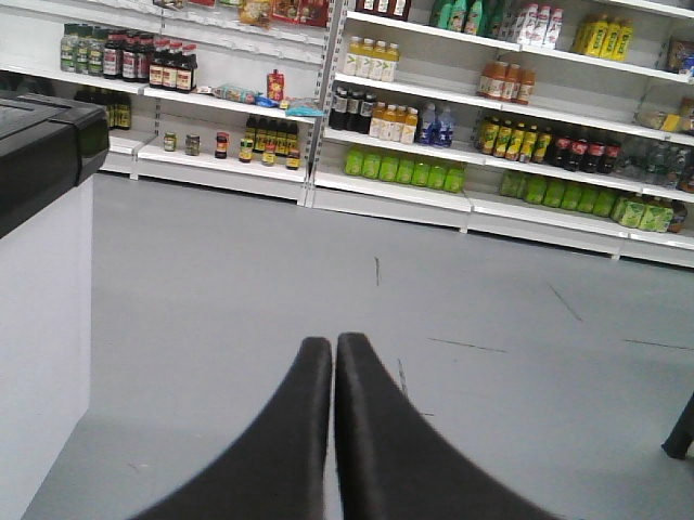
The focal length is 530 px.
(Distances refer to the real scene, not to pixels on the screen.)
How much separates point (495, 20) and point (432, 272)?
141.1 cm

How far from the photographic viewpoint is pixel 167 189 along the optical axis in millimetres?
2925

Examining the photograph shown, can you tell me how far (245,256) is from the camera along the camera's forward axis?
7.700ft

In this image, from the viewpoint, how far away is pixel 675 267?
309.0cm

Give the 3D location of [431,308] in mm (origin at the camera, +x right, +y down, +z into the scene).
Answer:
(395, 289, 2195)

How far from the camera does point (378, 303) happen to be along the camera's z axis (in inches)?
84.78

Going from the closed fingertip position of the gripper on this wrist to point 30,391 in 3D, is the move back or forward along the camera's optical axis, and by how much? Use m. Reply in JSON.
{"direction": "forward", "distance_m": 0.564}

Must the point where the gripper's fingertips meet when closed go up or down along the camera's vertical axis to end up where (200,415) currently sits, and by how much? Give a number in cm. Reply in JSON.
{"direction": "down", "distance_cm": 43.7}

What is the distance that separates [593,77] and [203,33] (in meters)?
2.189

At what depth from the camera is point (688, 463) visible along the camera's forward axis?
5.085 feet

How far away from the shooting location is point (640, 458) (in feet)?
5.024

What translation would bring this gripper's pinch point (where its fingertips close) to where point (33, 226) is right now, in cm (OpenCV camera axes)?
(-35.0, -4.3, 50.7)

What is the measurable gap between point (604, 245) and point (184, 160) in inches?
92.55

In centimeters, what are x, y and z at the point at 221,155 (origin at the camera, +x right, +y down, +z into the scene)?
(-63.8, -46.7, 304.0)

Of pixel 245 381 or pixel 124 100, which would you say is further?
pixel 124 100

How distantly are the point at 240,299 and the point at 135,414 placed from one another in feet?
2.215

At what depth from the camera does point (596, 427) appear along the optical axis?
1629mm

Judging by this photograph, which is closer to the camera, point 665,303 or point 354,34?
point 665,303

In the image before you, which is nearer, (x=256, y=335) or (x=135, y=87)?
(x=256, y=335)

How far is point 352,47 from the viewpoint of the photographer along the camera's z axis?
270.3 centimetres

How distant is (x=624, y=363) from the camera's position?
6.584ft

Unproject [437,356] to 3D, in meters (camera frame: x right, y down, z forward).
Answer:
(0.358, 0.414, 1.865)

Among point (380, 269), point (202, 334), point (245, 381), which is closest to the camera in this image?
point (245, 381)

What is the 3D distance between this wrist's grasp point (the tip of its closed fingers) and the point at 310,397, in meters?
0.018

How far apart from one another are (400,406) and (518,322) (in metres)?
2.192

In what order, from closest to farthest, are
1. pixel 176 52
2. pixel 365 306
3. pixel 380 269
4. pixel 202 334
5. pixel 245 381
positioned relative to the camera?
1. pixel 245 381
2. pixel 202 334
3. pixel 365 306
4. pixel 380 269
5. pixel 176 52

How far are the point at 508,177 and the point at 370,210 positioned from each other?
87.4cm
